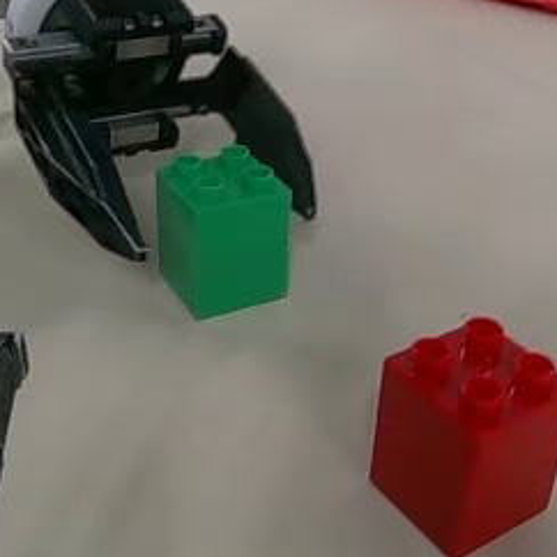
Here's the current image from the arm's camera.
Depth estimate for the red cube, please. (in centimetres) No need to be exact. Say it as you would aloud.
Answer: nineteen centimetres
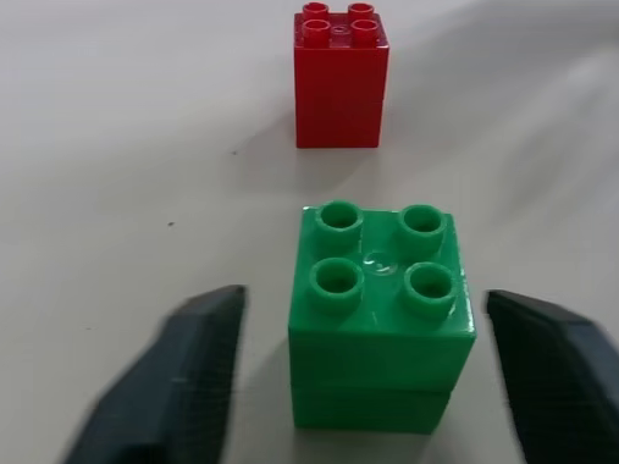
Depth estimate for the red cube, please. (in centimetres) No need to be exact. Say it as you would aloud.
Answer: sixteen centimetres
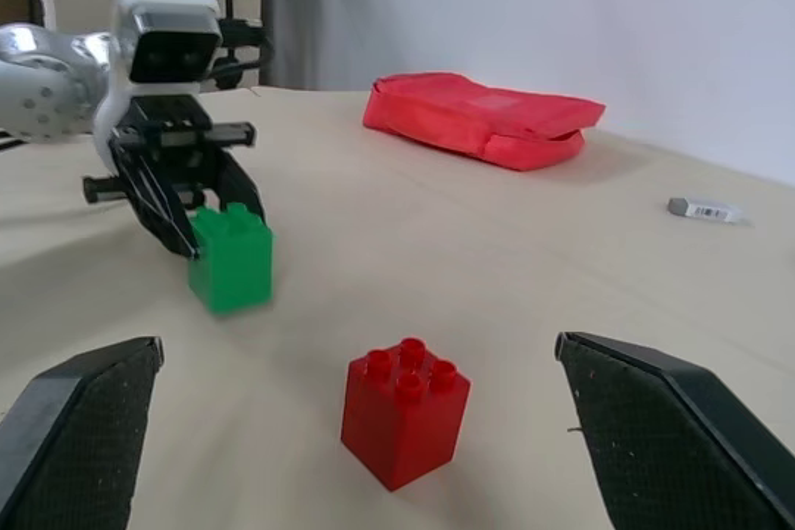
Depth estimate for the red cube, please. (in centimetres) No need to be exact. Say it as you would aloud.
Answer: nineteen centimetres
